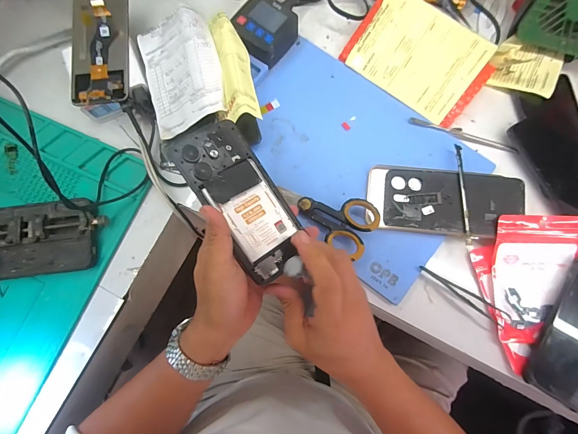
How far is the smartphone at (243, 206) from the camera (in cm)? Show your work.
Opposite edges: (194, 125), (296, 275)
True span across the line of sight: about 18.5 cm
Apparent span = sqrt((296 - 194)^2 + (275 - 125)^2) = 181 px
Focal length: about 310 px
Depth = focal length * true span / apparent span = 310 * 18.5 / 181 = 31.7 cm
